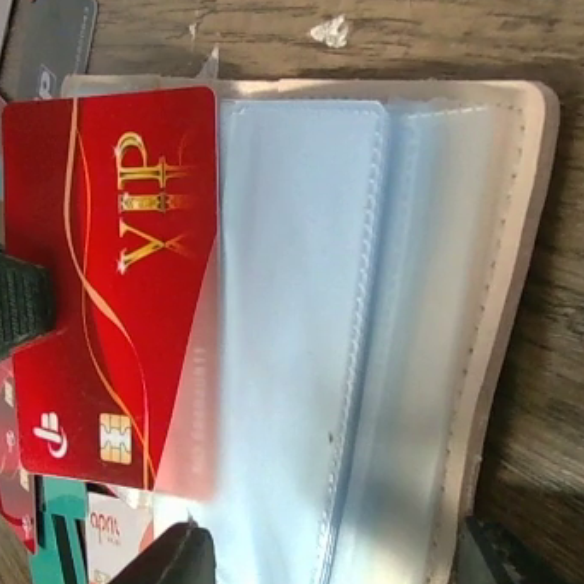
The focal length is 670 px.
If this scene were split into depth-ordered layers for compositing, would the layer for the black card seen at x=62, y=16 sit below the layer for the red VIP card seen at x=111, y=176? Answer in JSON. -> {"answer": "yes"}
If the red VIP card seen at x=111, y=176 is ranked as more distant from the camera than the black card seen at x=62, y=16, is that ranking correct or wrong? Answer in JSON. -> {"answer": "wrong"}
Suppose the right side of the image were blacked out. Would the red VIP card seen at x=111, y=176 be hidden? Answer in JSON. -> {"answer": "no"}
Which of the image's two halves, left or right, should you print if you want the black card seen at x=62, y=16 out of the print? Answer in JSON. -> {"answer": "right"}
